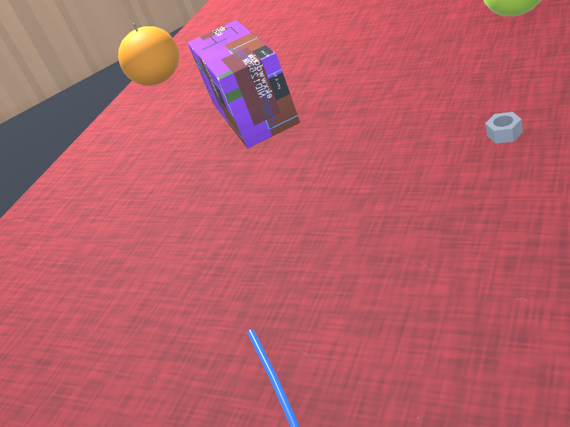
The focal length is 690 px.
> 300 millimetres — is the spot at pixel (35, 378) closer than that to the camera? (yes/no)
No
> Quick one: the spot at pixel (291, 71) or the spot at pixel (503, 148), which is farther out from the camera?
The spot at pixel (291, 71)
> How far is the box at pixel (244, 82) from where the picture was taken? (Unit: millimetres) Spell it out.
Six hundred sixty-eight millimetres
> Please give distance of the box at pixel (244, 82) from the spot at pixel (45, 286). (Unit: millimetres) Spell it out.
Two hundred sixty-seven millimetres
